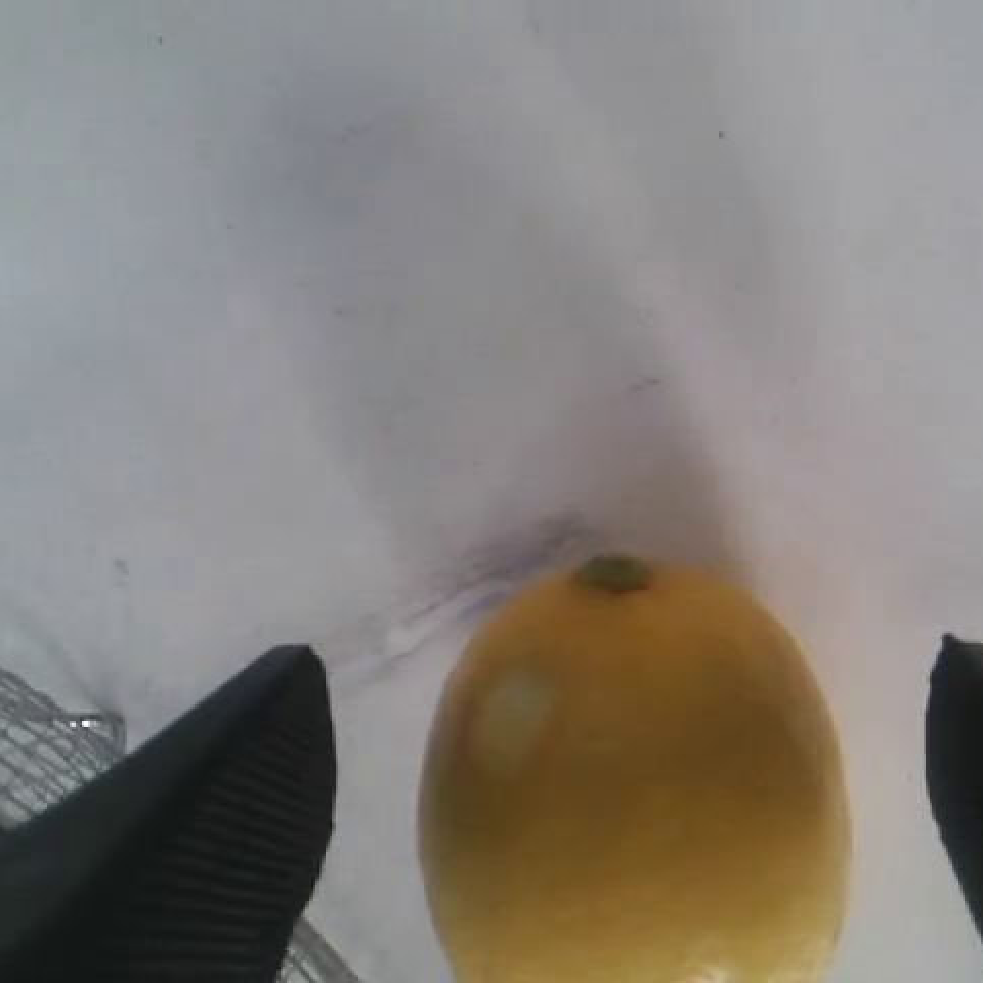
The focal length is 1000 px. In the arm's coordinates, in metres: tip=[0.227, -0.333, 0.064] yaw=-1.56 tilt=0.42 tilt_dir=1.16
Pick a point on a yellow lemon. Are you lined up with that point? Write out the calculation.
Yellow lemon: at (633, 779)
Spot straight below the gripper: (630, 715)
Error right in the image ≈ 0.005 m
Error up in the image ≈ -0.001 m
Image right, in the arm's axes = (cos(yaw), sin(yaw)) = (cos(-1.56), sin(-1.56)) = (0.011, -1.000)
Image up, in the arm's axes = (-sin(yaw), cos(yaw)) = (1.000, 0.011)
Move = error right · image right + error up · image up = 0.005 · (0.011, -1.000) + (-0.001) · (1.000, 0.011) = (-0.001, -0.005) m
Target = tip + move = (0.227, -0.333) + (-0.001, -0.005) = (0.226, -0.338) m
Distance to move = √((-0.001)² + (-0.005)²) = 0.005 m
Lined up (within 0.02 m)? 0.005 < 0.02, so yes
